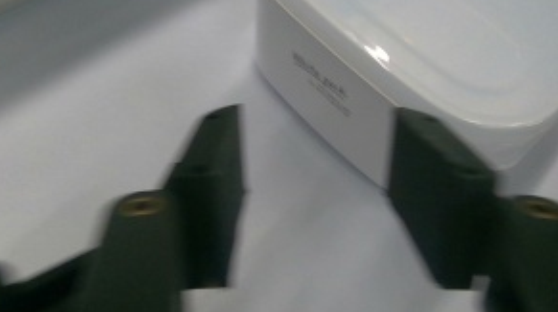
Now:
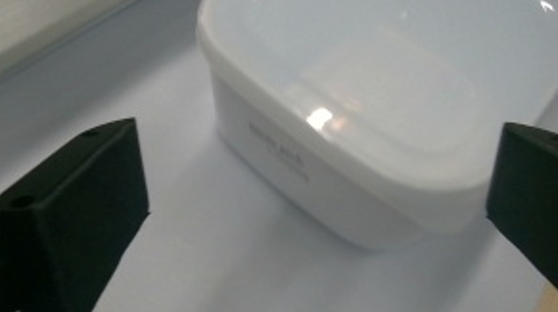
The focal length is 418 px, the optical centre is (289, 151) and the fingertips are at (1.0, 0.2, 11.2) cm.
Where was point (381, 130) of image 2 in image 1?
[440, 66]
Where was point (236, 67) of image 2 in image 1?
out of view
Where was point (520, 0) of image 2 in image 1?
out of view
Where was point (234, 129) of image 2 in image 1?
[275, 61]
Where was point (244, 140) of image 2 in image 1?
[283, 73]
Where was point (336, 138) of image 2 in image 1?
[393, 68]
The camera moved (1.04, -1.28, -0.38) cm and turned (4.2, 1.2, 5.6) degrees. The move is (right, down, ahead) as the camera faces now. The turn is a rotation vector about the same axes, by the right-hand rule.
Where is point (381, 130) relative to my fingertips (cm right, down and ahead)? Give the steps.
Same point in image 1: (440, 66)
Lens distortion: small
Without the rotation = (440, 66) rotated by (-4.2, -1.2, -5.6) degrees = (421, 84)
Parallax in y = 84 - 130 = -46 px
Pixels from centre = 84 - 151 = -67 px
Depth = (focal length · move down - pixels from centre · move ahead) / parallax = (418 · (-1.28) - (-67) · (-0.38)) / (-46) = (-535.04 - 25.46) / (-46) = -560.5 / (-46) = 12.2 cm
Right of the camera = (x - centre x) · depth / focal length = (381 - 289) · 12.2 / 418 = 2.7 cm
Down from the camera = (y - centre y) · depth / focal length = (130 - 151) · 12.2 / 418 = -0.6 cm
Offset = (right, down, depth) - fingertips = (2.7, -0.6, 12.2) - (1.0, 0.2, 11.2) = (1.7, -0.8, 1.0) cm
Between the fingers? maybe
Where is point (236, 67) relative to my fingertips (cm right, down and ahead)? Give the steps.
Same point in image 1: out of view, so can't triangulate
Depth ≈ 13.0 cm
Right of the camera = (x - centre x) · depth / focal length = (236 - 289) · 13.0 / 418 = -1.6 cm
Down from the camera = (y - centre y) · depth / focal length = (67 - 151) · 13.0 / 418 = -2.6 cm
Offset = (right, down, depth) - fingertips = (-1.6, -2.6, 13.0) - (1.0, 0.2, 11.2) = (-2.6, -2.8, 1.8) cm
Between the fingers? no
